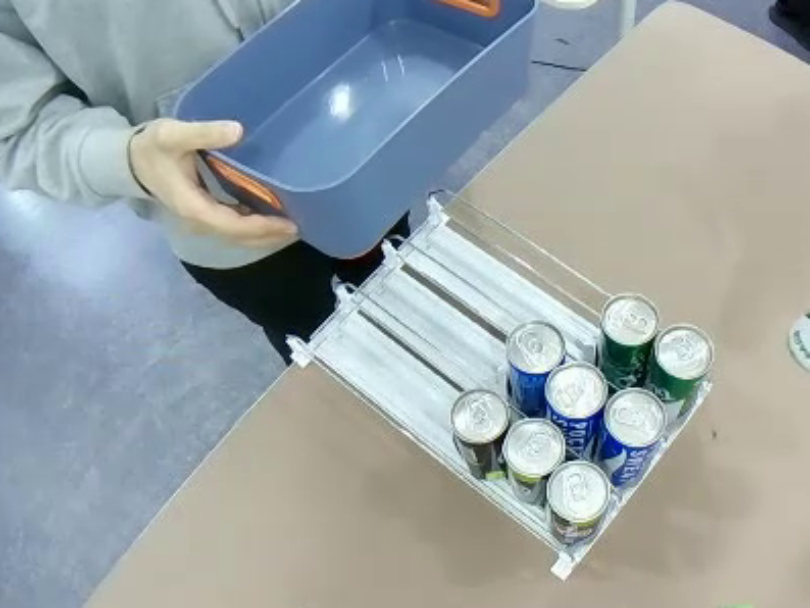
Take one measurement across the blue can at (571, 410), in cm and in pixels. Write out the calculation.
Real size: about 4.5 cm
Opposite edges: (547, 410), (602, 410)
Size in pixels = 602 - 547 = 55 px
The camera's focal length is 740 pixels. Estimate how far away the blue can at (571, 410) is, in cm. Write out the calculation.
Depth = focal length * real size / size in pixels = 740 * 4.5 / 55 = 60.5 cm
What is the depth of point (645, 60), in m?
0.938
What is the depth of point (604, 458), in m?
0.642
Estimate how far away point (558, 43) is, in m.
2.210
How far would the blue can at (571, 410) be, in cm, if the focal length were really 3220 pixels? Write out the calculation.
Depth = focal length * real size / size in pixels = 3220 * 4.5 / 55 = 263.5 cm
